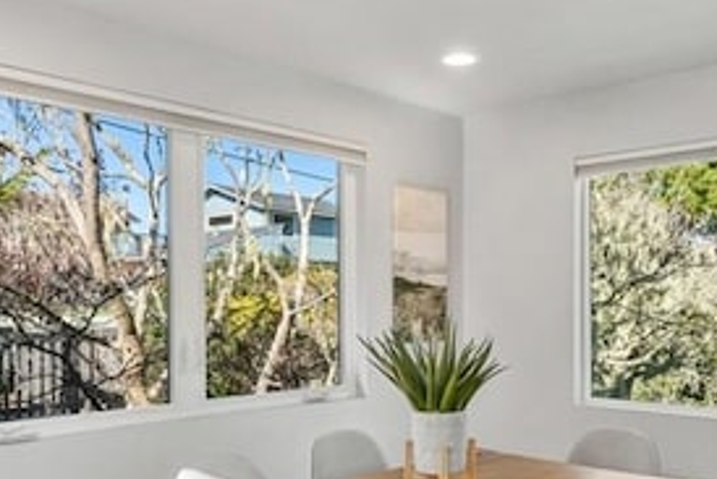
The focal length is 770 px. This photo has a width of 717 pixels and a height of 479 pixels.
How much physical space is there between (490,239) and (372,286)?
0.79 meters

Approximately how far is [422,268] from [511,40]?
4.42 feet

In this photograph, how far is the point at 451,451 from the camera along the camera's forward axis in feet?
6.95

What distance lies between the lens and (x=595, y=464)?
9.39ft

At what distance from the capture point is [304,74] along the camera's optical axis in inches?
139

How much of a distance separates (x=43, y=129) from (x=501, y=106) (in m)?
2.27

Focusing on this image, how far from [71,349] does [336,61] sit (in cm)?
158

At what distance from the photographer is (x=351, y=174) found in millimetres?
3808

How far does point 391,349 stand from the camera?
87.5 inches

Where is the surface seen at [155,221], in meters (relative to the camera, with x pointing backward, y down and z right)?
(-3.09, -0.06, -0.78)

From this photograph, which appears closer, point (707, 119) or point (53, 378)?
point (53, 378)

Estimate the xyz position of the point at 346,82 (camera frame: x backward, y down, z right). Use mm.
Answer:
(-3680, -718, -38)

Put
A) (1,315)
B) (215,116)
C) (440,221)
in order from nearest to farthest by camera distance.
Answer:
(1,315), (215,116), (440,221)

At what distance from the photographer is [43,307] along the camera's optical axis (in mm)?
2791

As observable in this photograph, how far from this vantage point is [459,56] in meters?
3.26

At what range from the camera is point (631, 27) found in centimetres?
289

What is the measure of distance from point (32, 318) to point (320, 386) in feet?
4.42

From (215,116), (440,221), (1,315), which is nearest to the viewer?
(1,315)

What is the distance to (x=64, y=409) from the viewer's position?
9.15 feet

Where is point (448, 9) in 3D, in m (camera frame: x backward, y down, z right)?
(-2.75, -0.79, 0.33)

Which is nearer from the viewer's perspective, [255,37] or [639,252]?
[255,37]

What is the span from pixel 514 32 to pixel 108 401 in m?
2.07
